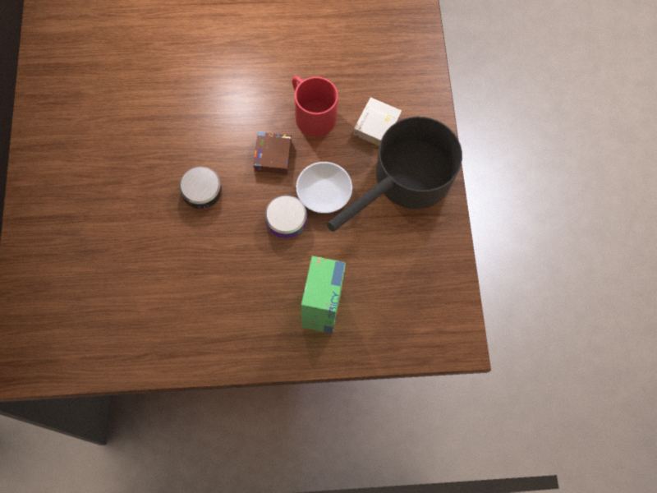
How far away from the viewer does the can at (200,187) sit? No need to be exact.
approx. 5 feet
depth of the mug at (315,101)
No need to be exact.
approx. 5 feet
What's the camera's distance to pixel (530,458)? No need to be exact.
approx. 7 feet
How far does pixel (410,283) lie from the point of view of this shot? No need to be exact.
approx. 5 feet
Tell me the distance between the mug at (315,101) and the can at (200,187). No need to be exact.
approx. 1 foot
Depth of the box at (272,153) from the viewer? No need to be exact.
approx. 5 feet
